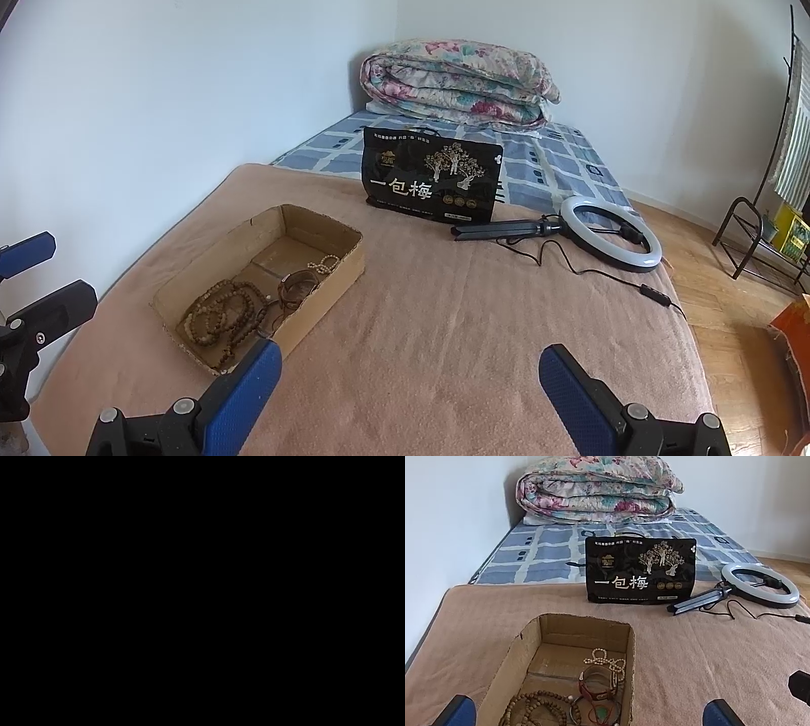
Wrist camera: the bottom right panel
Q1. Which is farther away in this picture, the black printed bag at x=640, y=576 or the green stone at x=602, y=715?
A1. the black printed bag

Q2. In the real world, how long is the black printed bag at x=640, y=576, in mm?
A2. 235mm

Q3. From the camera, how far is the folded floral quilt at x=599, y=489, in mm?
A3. 1107mm

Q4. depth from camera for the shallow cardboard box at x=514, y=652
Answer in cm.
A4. 40.3cm

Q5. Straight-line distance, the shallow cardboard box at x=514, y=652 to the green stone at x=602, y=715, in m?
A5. 0.158m

